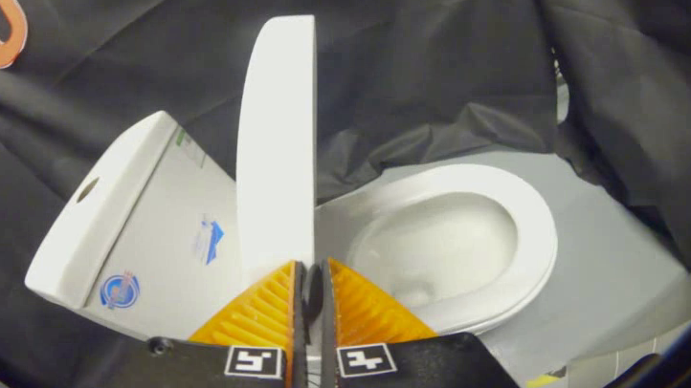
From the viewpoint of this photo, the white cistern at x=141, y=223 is 31 cm away.
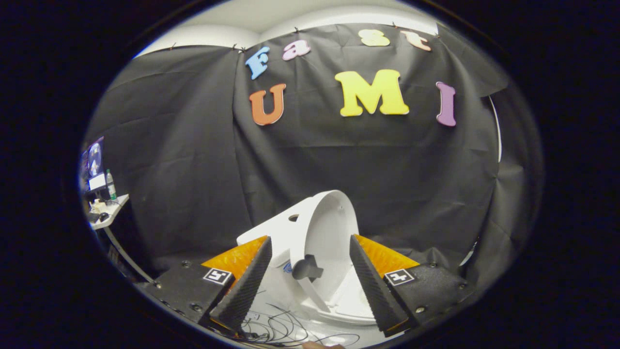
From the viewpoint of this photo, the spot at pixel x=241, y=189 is 121 cm away.
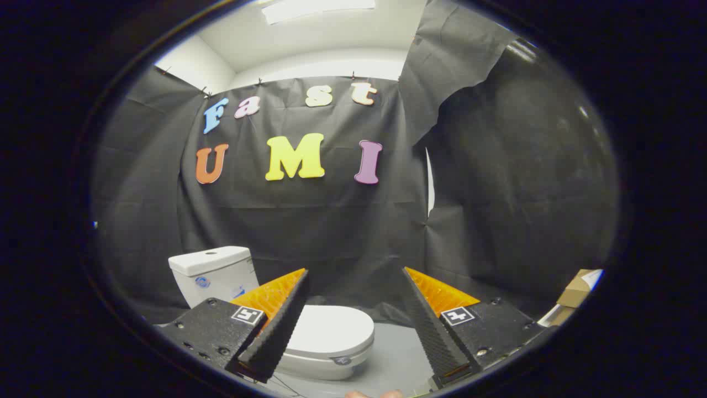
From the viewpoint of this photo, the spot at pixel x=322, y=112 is 108 cm away.
